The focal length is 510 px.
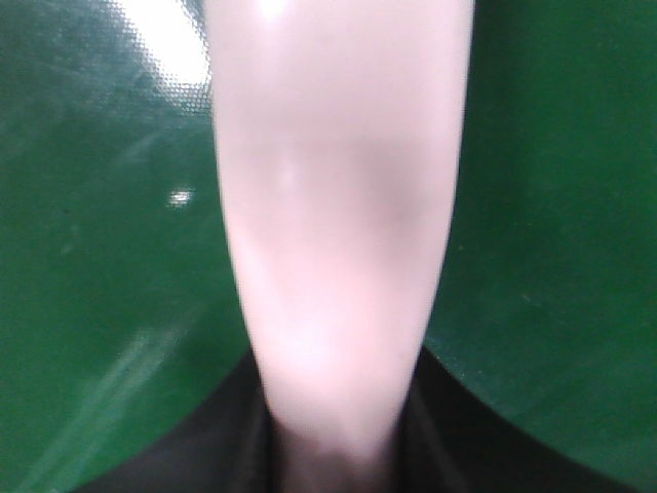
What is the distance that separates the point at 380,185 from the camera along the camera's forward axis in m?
0.083

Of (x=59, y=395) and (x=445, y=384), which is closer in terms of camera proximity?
(x=445, y=384)

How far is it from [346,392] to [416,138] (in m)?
0.046

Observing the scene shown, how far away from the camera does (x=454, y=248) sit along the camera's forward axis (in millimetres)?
142

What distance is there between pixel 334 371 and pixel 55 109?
103 millimetres

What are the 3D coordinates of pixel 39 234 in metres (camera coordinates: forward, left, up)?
(0.146, 0.083, -0.001)

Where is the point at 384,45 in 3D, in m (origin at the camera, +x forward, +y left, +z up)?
(0.074, -0.008, 0.027)

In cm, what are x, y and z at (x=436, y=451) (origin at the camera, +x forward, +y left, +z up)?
(6.7, -1.4, -2.9)

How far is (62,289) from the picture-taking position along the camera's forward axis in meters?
0.152

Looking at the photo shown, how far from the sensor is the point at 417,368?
0.302 ft

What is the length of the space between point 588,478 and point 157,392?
0.462 feet

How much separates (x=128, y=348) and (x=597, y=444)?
0.506ft

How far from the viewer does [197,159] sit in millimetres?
141

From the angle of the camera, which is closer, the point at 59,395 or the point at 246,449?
the point at 246,449

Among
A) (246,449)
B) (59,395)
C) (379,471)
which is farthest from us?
(59,395)

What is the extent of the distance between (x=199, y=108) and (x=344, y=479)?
96mm

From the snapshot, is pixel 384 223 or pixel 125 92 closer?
pixel 384 223

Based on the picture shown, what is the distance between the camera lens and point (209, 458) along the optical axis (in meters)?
0.065

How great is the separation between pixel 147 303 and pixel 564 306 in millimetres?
125

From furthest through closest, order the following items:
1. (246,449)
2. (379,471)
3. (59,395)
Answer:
(59,395), (379,471), (246,449)

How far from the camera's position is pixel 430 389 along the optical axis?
0.085m

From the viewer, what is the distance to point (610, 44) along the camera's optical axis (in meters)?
0.127

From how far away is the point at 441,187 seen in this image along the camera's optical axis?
9.0 centimetres
